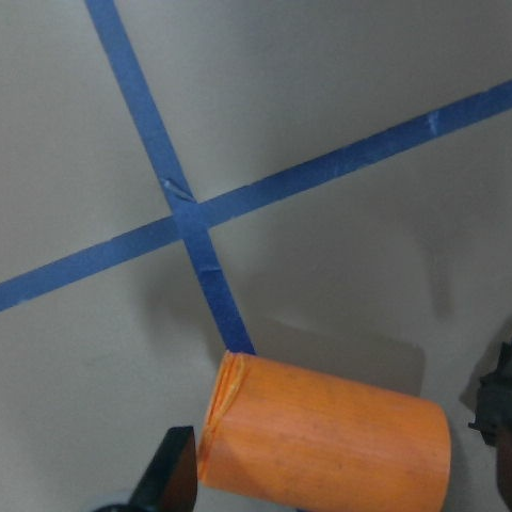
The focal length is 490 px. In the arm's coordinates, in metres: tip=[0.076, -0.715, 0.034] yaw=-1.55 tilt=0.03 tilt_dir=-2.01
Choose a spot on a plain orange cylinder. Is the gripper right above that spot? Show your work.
Plain orange cylinder: pixel (328, 442)
Going straight down, the gripper lands at: (341, 433)
Error right in the picture ~ -0.005 m
Error up in the picture ~ -0.002 m
Picture right, in the arm's axes = (cos(yaw), sin(yaw)) = (cos(-1.55), sin(-1.55)) = (0.021, -1.000)
Picture up, in the arm's axes = (-sin(yaw), cos(yaw)) = (1.000, 0.021)
Move = error right * picture right + error up * picture up = -0.005 * (0.021, -1.000) + (-0.002) * (1.000, 0.021) = (-0.002, 0.005) m
Goal = tip + move = (0.076, -0.715) + (-0.002, 0.005) = (0.074, -0.710) m
Distance to move = sqrt((-0.002)**2 + 0.005**2) = 0.005 m
Lined up (within 0.02 m)? 0.005 < 0.02, so yes
